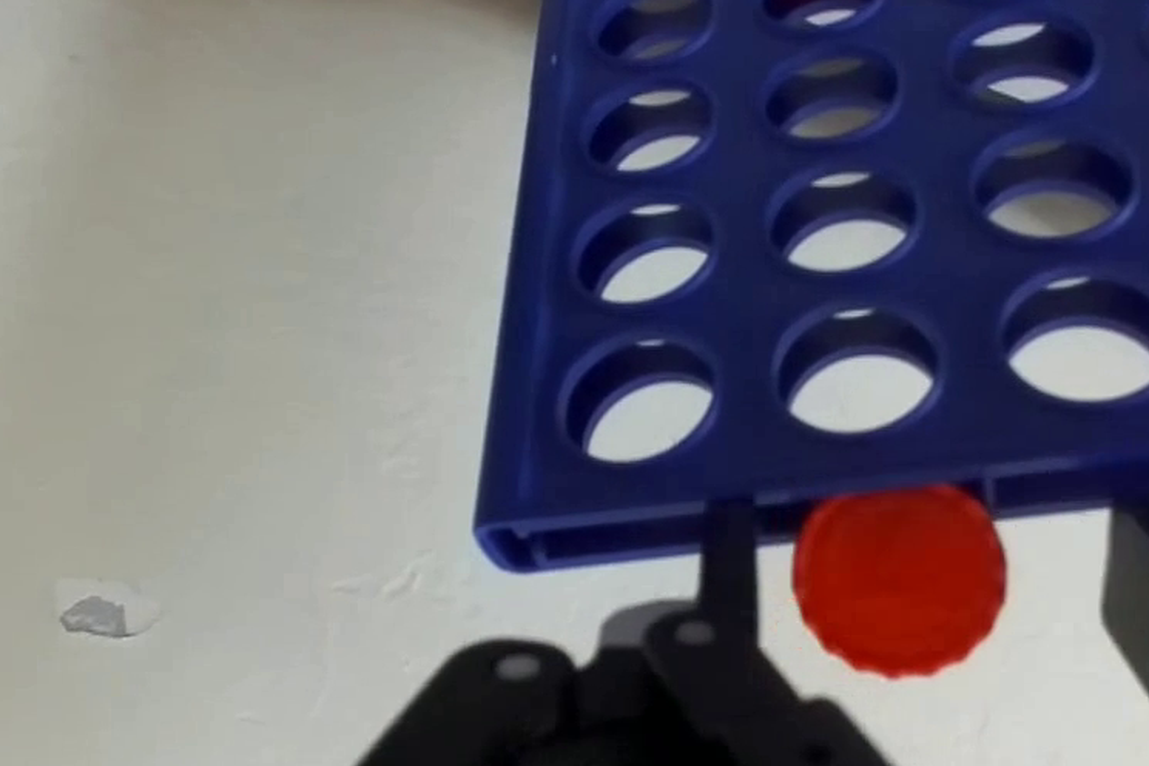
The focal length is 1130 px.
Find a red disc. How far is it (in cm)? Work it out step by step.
Position in the image: (903, 572)
Edges: (795, 596), (1004, 571)
Apparent size = sqrt((1004 - 795)**2 + (596 - 571)**2) = 210 px
Physical size ~ 3.0 cm
Depth = focal length * physical size / apparent size = 1130 * 3.0 / 210 = 16.1 cm
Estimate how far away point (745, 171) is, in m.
0.202
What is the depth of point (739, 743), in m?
0.097
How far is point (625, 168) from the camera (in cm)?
21.8
